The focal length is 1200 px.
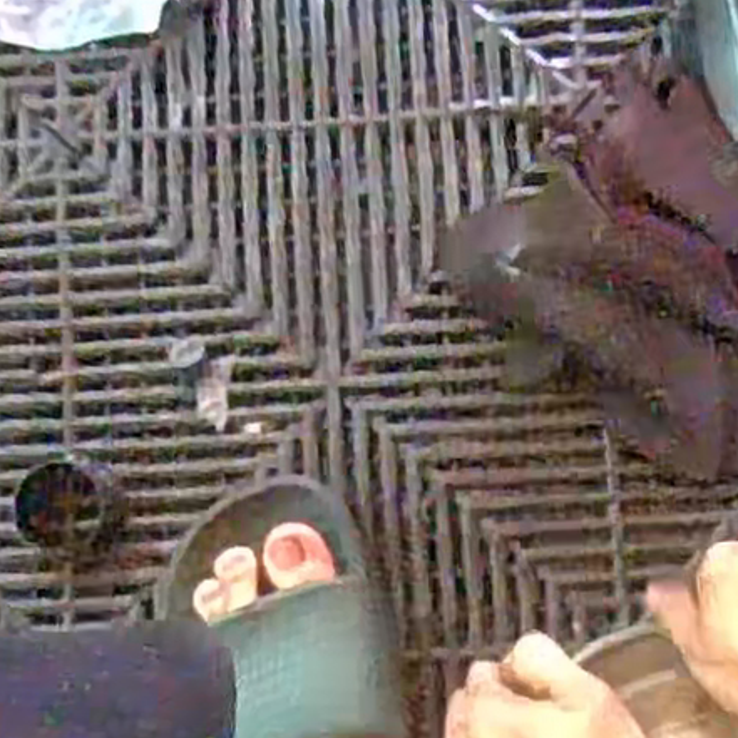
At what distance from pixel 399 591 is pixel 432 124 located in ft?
0.820

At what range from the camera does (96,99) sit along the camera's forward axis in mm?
665

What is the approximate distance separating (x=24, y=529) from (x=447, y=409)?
0.229 meters

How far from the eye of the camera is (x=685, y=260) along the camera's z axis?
0.612 metres

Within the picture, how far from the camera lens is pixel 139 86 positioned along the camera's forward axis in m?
0.663

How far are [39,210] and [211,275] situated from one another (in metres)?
0.103

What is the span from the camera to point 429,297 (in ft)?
2.091

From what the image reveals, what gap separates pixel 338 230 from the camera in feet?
2.127

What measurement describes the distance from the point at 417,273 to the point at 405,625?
0.185 meters

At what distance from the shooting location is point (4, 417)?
638 mm

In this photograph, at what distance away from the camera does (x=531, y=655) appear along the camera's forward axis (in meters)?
0.525

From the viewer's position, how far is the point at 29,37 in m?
0.643

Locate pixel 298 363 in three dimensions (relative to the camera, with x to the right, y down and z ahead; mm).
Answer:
(-37, -3, 635)

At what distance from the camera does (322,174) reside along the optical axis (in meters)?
0.655

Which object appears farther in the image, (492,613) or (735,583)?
(492,613)

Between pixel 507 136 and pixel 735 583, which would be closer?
pixel 735 583

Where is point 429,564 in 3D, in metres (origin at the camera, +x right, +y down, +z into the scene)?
(0.031, 0.101, 0.616)

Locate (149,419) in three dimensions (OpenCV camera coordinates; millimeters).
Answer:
(-115, 27, 630)

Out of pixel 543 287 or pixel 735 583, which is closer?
pixel 735 583

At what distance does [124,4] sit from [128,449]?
9.31 inches

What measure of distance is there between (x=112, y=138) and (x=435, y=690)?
34.3cm
